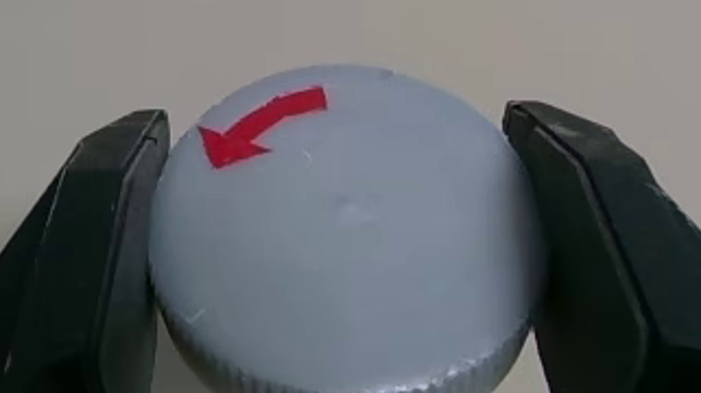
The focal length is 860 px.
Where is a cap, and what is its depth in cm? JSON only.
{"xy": [346, 243], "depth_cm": 10.0}
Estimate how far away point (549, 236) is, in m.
0.104
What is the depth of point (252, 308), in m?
0.096
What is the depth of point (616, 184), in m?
0.096
